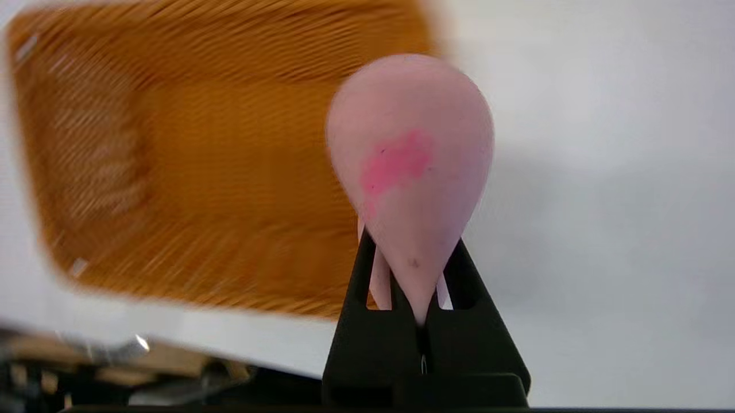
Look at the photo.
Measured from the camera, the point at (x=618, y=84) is 28.0 cm away.
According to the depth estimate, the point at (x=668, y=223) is 29.9 cm from the camera.
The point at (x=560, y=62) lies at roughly 28.1 cm from the camera.
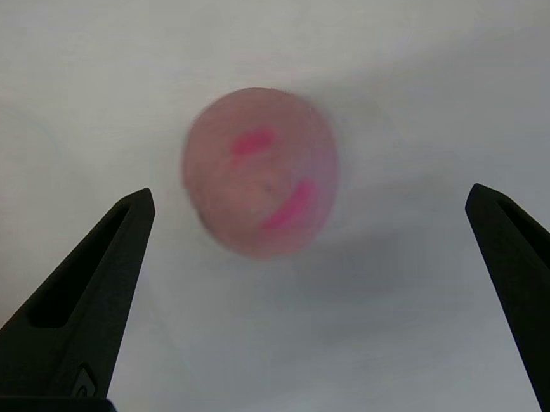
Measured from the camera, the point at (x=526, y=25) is 22.6 cm away.
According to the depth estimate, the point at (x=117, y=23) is 19.9 cm from the camera.
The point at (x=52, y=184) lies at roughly 20.9 cm from the camera.
